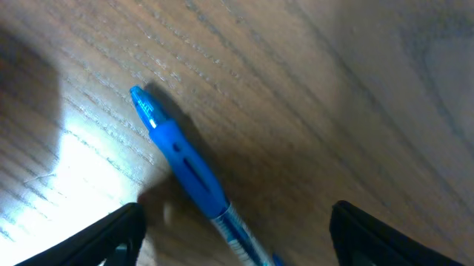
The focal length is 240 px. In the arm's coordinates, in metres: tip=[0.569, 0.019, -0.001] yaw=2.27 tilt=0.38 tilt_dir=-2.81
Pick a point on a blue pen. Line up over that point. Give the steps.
Blue pen: pixel (193, 173)
Spot straight below the gripper: (234, 219)
Gap right in the image ≈ -0.015 m
Gap up in the image ≈ 0.019 m
Image right, in the arm's axes = (cos(yaw), sin(yaw)) = (cos(2.27), sin(2.27)) = (-0.644, 0.765)
Image up, in the arm's axes = (-sin(yaw), cos(yaw)) = (-0.765, -0.644)
Move = gap right · image right + gap up · image up = -0.015 · (-0.644, 0.765) + 0.019 · (-0.765, -0.644) = (-0.005, -0.024) m
Target = tip + move = (0.569, 0.019) + (-0.005, -0.024) = (0.564, -0.005) m
Length of the move = √((-0.005)² + (-0.024)²) = 0.025 m
Lined up to begin with (within 0.02 m)? 0.025 ≥ 0.02, so no
